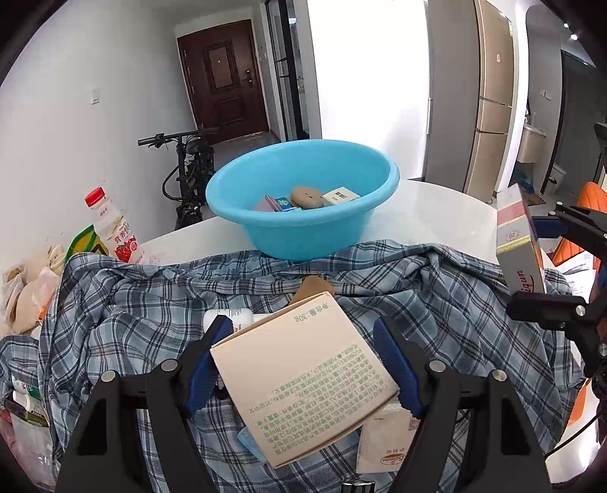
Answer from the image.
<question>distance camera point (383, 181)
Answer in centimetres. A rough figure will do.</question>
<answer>Estimated at 33 cm.</answer>
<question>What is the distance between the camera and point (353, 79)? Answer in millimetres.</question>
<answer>Close to 1174 mm.</answer>
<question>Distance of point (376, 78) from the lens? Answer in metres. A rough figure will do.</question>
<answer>Close to 1.19 m.</answer>
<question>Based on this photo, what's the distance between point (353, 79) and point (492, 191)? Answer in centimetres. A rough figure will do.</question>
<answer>Close to 151 cm.</answer>
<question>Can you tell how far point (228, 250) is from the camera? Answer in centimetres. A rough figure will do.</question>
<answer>It's roughly 40 cm from the lens.</answer>
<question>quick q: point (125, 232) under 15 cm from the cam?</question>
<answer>No.</answer>
